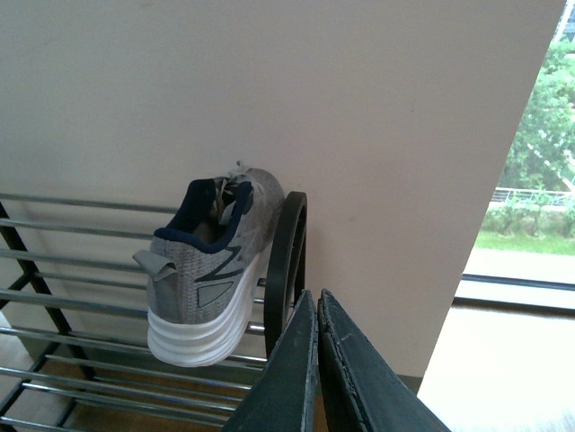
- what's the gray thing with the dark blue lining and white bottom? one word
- Sneaker
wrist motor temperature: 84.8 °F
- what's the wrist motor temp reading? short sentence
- The wrist motor temperature is 84.8 °F.
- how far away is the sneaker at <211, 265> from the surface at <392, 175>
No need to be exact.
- 28cm.
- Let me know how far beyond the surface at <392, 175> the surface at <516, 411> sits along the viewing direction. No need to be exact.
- 33cm.
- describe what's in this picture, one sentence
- A gray sneaker sits on a metal rack against a plain wall, with a window showing greenery on the right and black gripper fingers in the foreground.
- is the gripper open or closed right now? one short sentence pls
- The gripper is closed.
